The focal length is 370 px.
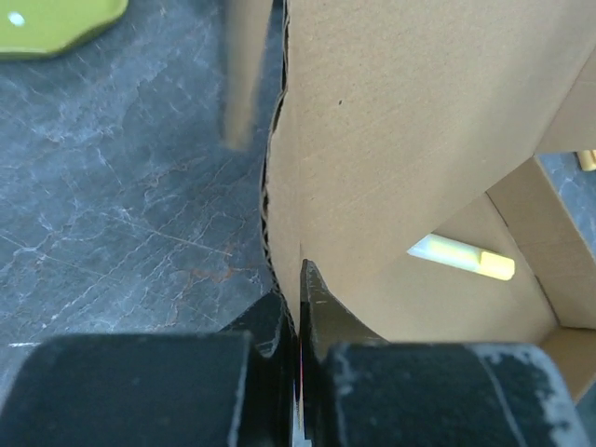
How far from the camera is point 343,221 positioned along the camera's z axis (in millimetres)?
173

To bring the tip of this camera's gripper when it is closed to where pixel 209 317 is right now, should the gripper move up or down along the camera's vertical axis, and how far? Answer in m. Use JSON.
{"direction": "down", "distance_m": 0.047}

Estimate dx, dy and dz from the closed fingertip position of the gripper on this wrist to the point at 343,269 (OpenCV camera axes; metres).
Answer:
(0.024, 0.006, 0.054)

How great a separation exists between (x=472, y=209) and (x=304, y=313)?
306 mm

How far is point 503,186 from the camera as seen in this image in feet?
1.141

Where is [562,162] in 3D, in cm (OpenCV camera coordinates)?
(29.9, -7.1, 41.6)

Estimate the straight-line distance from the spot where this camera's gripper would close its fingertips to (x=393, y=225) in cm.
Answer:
8.8

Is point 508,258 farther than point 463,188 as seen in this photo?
Yes

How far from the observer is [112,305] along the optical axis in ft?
0.778

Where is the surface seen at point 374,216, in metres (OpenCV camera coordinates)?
(0.038, -0.004, 0.194)

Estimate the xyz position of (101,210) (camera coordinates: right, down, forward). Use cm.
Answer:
(-13.5, -0.9, 24.3)

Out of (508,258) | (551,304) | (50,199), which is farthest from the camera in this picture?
(551,304)

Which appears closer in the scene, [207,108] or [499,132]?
[499,132]

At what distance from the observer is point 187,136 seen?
10.65 inches

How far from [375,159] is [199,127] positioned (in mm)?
162

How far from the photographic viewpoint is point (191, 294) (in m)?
0.255

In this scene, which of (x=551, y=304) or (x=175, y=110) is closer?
(x=175, y=110)

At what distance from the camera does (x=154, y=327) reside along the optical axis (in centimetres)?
24.4

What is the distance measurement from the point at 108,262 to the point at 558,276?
15.44 inches

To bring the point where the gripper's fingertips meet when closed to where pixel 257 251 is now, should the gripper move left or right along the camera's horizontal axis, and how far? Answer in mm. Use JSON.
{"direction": "left", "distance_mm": 33}

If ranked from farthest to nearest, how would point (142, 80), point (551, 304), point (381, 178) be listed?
1. point (551, 304)
2. point (142, 80)
3. point (381, 178)

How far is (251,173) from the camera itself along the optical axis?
0.284m

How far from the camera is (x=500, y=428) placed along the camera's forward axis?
0.098 ft

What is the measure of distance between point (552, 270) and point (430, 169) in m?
0.236

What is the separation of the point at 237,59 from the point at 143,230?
0.509 ft

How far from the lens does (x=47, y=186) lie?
0.234 m

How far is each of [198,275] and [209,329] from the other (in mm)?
39
